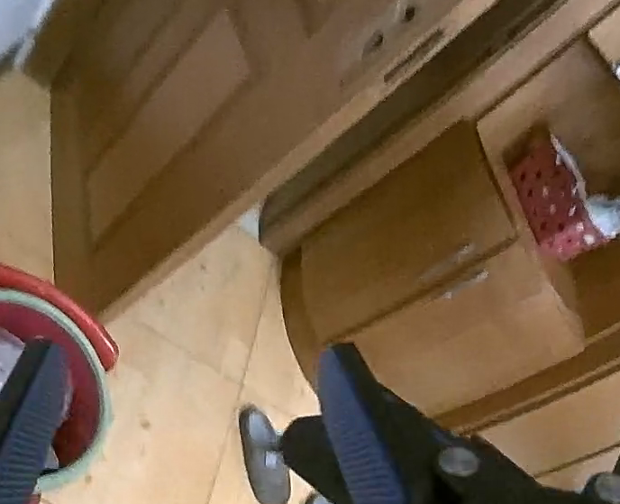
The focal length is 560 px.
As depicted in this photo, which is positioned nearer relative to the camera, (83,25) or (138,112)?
(138,112)

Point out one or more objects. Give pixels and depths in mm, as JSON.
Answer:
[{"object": "wood floor", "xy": [177, 502], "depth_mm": 1150}]

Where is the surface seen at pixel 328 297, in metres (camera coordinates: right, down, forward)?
(0.053, 0.125, 1.543)

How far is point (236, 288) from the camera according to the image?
62.38 inches

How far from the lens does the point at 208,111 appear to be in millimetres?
815

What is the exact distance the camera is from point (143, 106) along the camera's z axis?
3.190 ft

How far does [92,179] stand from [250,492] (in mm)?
856

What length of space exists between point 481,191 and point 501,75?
29.7 centimetres

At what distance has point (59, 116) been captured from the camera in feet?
4.341

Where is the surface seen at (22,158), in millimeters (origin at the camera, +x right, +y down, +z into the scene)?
(-724, -235, 1250)

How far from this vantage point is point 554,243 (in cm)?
124.0

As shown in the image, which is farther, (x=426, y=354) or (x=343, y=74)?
(x=426, y=354)

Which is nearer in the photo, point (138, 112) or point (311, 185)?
point (138, 112)

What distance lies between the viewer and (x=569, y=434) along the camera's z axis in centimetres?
137.1

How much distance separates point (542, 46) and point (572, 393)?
83.3 cm

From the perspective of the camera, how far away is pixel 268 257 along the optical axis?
1.750 metres

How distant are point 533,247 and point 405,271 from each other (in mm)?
331

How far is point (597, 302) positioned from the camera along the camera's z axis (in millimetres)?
1283
